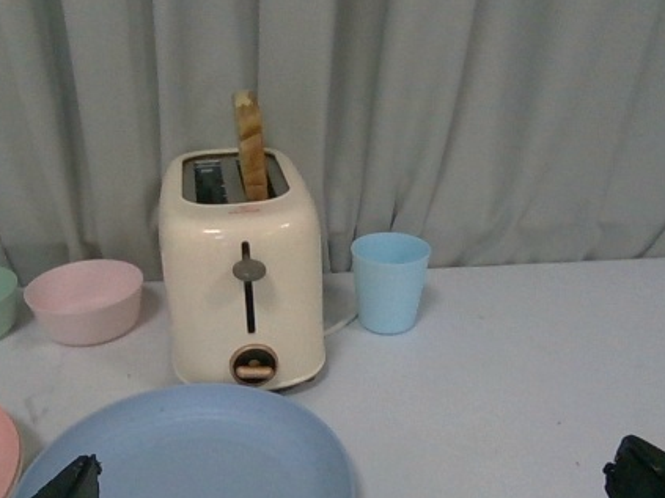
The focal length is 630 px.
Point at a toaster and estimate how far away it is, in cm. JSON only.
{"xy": [241, 256], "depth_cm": 47.6}
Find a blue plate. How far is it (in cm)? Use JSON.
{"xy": [227, 484], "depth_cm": 45.2}
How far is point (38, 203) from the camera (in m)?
0.67
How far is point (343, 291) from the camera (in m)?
0.71
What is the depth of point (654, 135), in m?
0.67
